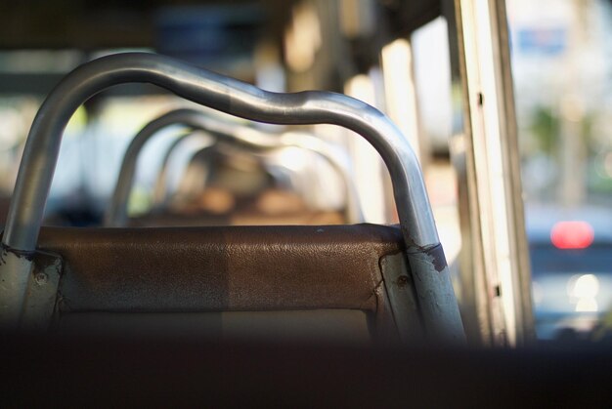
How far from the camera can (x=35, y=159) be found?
3.76 ft

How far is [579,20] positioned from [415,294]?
18725 millimetres

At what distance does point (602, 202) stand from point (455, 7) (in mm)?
22803

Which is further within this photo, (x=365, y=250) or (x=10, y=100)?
(x=10, y=100)

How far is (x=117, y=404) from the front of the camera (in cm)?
66

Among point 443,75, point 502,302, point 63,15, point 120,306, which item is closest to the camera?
point 120,306

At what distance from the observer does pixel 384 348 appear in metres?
0.64

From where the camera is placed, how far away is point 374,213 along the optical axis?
15.7 ft

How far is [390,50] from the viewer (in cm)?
355

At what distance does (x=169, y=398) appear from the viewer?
0.67 m

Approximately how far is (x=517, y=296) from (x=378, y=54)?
1.72 metres

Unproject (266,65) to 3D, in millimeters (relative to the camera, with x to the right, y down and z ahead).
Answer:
(-692, -2425, 16016)

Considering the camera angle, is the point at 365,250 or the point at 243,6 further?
the point at 243,6

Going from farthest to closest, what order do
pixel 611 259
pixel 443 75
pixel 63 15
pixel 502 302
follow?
pixel 63 15
pixel 611 259
pixel 443 75
pixel 502 302

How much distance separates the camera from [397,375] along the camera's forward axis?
24.7 inches

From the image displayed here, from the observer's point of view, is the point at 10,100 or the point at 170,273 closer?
the point at 170,273

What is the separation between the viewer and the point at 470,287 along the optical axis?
2.53 metres

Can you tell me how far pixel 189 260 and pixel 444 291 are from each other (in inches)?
13.6

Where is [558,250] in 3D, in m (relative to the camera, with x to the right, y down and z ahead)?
(1.93, 0.35, 6.99)

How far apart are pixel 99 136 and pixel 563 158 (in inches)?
593

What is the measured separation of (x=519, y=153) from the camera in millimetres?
2238

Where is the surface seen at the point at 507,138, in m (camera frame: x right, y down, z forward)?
(0.49, -0.16, 2.21)

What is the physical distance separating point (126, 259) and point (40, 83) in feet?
36.0
